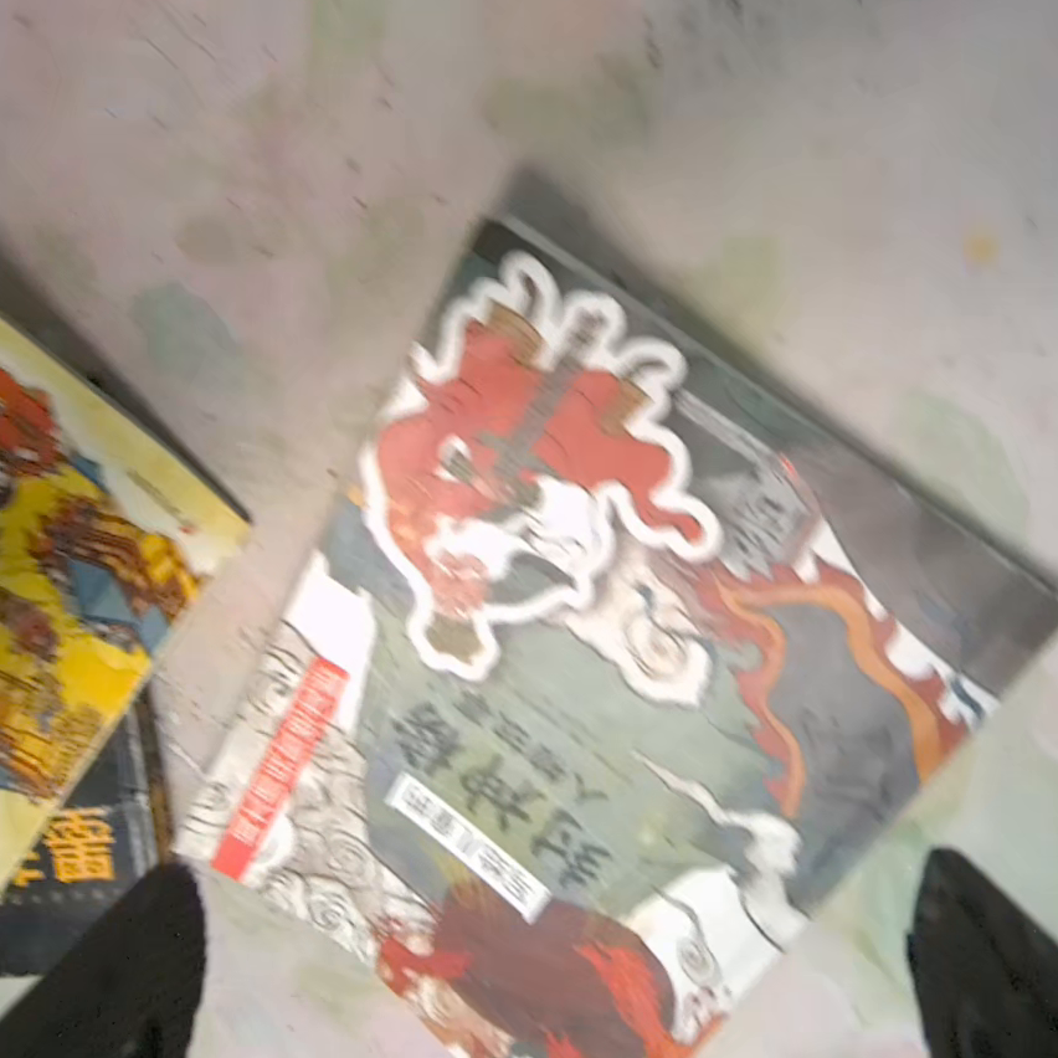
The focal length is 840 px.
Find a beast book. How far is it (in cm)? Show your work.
Pixel: (621, 607)
Endpoints: (340, 502), (831, 886)
Apparent span = √((831 − 340)² + (886 − 502)²) = 623 px
True span ≈ 17.1 cm
Depth = focal length × true span ÷ apparent span = 840 × 17.1 ÷ 623 = 23.1 cm
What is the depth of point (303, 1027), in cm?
31.8
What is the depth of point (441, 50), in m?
0.25
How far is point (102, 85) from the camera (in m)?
0.30
